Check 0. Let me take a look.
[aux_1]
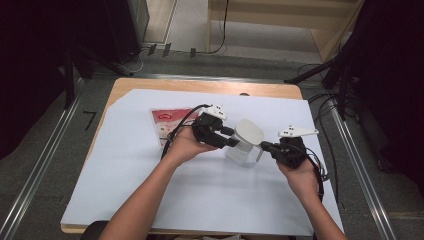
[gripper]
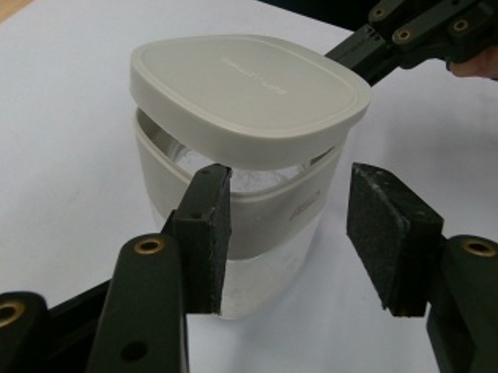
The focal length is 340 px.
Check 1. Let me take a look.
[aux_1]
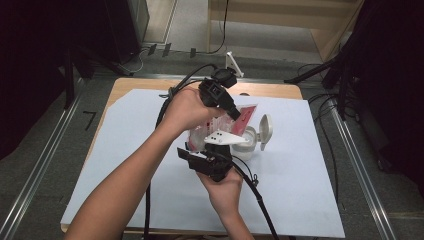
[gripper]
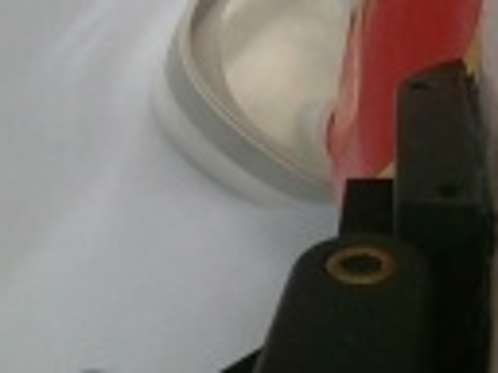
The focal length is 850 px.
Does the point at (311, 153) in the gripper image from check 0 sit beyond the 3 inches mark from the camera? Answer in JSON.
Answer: {"value": true}
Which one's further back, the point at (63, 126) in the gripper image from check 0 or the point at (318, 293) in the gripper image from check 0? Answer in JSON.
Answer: {"value": "point at (63, 126) in the gripper image from check 0"}
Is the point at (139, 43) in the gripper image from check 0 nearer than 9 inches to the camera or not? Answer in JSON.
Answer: {"value": false}
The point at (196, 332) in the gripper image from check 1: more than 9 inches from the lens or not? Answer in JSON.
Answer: {"value": true}
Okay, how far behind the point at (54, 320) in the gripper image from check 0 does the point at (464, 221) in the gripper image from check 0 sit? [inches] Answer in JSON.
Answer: {"value_in": 7.5}
